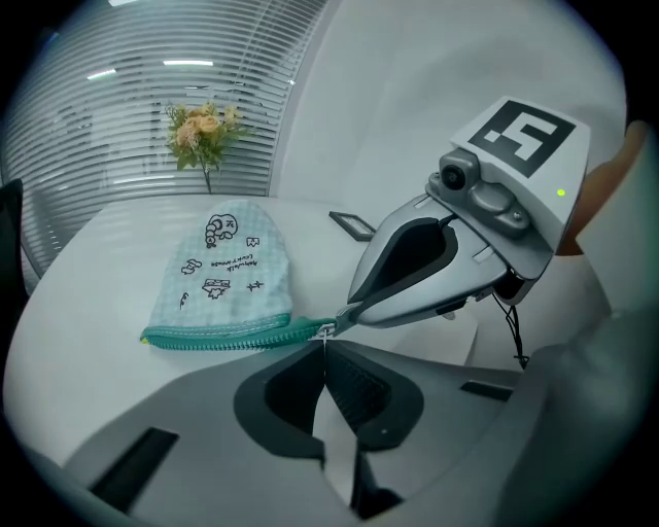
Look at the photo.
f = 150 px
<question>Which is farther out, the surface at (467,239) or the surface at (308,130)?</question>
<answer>surface at (308,130)</answer>
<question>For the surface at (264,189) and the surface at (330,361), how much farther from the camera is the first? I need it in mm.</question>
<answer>374</answer>
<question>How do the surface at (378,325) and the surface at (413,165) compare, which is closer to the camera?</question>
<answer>surface at (378,325)</answer>
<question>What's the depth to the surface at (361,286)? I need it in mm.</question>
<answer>110</answer>
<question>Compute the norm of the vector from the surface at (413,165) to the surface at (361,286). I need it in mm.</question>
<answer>477</answer>
